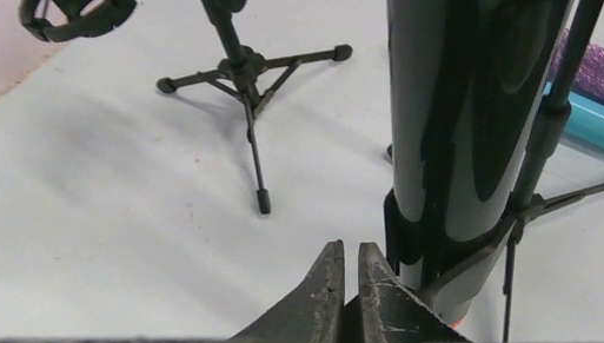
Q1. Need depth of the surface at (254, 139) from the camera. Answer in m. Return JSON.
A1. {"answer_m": 0.444}

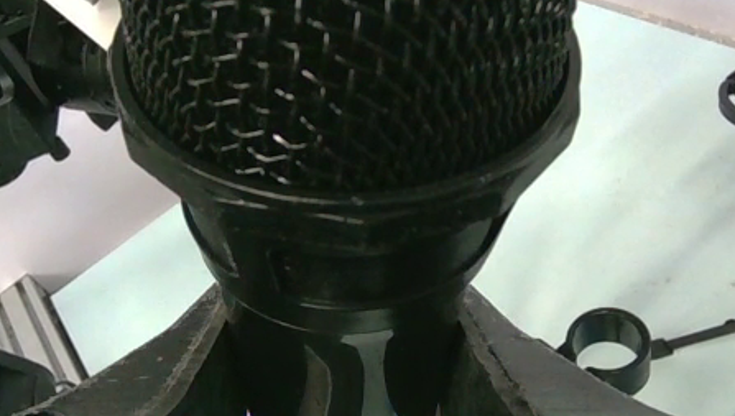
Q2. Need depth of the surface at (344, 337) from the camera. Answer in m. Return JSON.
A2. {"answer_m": 0.093}

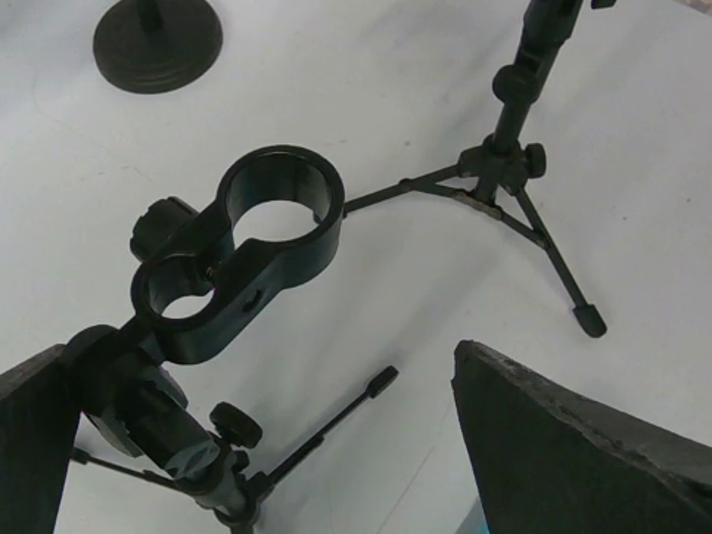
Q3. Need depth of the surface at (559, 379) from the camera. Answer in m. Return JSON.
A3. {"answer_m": 0.409}

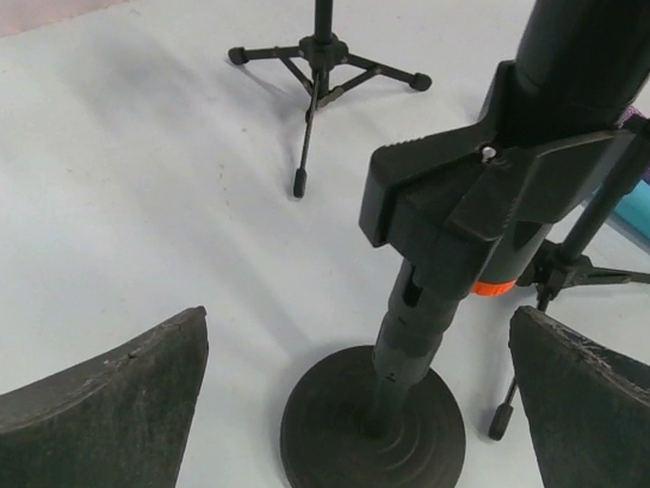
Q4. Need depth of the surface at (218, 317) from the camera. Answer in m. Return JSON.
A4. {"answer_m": 0.352}

